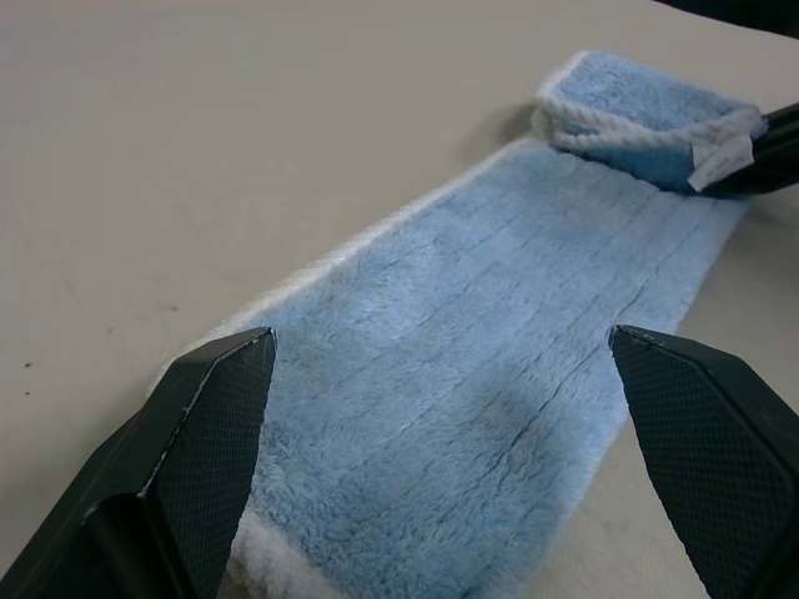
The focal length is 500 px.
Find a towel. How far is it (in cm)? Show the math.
Position in the image: (475, 351)
Edge pixels: (291, 283), (600, 458)
Size in pixels = sqrt((600 - 291)**2 + (458 - 283)**2) = 355 px
True size ~ 10.1 cm
Distance = focal length * true size / size in pixels = 500 * 10.1 / 355 = 14.2 cm
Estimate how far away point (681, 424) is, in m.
0.078
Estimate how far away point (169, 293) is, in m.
0.164
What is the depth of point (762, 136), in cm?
19.8
